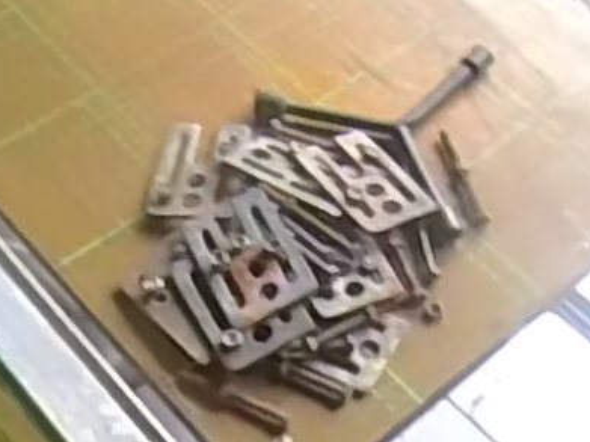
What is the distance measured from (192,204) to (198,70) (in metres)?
0.120

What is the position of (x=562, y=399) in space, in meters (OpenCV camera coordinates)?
(0.392, 0.262, 1.558)

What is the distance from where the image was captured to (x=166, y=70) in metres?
0.710

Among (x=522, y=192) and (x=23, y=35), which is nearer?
(x=522, y=192)

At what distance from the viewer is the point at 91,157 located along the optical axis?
26.14 inches

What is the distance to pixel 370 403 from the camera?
56.3 centimetres

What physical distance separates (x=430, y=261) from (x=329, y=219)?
0.062 meters

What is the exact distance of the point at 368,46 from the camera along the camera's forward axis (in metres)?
0.724

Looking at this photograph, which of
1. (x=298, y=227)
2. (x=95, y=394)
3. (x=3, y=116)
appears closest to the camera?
(x=95, y=394)

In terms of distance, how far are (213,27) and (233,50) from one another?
25 mm

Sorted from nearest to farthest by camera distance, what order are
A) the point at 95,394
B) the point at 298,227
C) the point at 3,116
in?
the point at 95,394 < the point at 298,227 < the point at 3,116

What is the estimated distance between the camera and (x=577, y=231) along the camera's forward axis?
2.043ft

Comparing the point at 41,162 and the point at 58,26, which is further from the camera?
the point at 58,26

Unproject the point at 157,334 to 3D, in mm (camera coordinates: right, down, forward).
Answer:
(-74, 61, 584)

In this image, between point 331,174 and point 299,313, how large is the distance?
98 mm

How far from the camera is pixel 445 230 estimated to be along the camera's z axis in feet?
2.025

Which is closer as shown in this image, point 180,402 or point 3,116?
point 180,402

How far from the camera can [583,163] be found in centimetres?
66.0

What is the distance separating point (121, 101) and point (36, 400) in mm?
226

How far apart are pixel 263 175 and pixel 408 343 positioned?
0.428 feet

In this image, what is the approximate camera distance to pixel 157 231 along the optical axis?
2.064 feet

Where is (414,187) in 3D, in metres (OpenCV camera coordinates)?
(0.070, -0.019, 0.626)

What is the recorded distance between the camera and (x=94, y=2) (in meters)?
0.750
